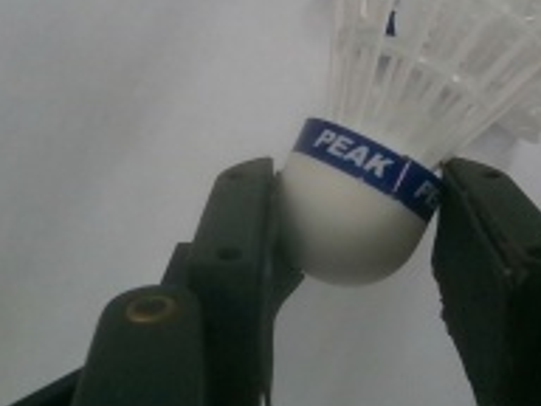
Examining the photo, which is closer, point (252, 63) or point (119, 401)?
point (119, 401)

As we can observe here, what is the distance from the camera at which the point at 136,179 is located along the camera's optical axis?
0.202m

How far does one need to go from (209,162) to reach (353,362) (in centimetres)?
8.3

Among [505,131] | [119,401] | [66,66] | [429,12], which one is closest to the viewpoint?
[119,401]

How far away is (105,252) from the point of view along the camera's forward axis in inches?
7.74

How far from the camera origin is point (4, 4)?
0.661 feet

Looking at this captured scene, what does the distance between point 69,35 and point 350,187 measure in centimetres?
14.7

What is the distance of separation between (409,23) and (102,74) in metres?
0.139

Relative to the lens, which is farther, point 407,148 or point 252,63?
point 252,63

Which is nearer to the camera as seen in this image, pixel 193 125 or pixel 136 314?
pixel 136 314

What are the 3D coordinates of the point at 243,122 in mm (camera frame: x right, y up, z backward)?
(-9, 28, -213)

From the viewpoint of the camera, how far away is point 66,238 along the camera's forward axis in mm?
195

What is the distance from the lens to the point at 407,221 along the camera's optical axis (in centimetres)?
9.4

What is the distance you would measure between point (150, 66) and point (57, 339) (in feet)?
0.305

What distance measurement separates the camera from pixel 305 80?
0.221 metres

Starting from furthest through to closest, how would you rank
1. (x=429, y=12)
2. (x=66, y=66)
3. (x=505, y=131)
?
(x=505, y=131)
(x=66, y=66)
(x=429, y=12)

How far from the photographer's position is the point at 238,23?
219mm

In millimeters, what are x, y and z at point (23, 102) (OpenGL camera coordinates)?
(-79, 32, -198)

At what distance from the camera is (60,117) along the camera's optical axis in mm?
200

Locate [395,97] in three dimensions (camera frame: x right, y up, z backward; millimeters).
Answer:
(20, 16, -94)

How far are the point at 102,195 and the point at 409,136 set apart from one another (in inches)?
5.10

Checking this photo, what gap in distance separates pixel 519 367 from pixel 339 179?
0.036m

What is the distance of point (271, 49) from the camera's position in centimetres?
22.0
